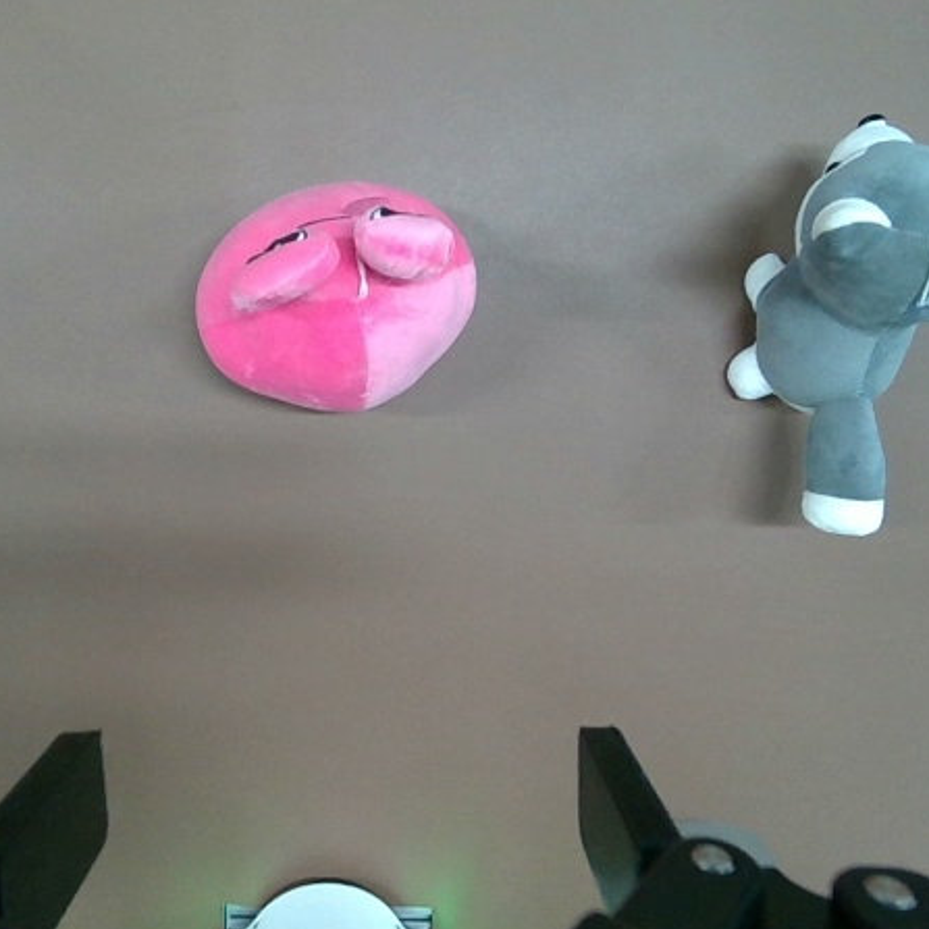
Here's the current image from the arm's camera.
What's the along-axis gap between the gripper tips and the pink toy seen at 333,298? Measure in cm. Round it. 32 cm.
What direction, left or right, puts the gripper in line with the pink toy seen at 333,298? Left for the pink toy seen at 333,298.
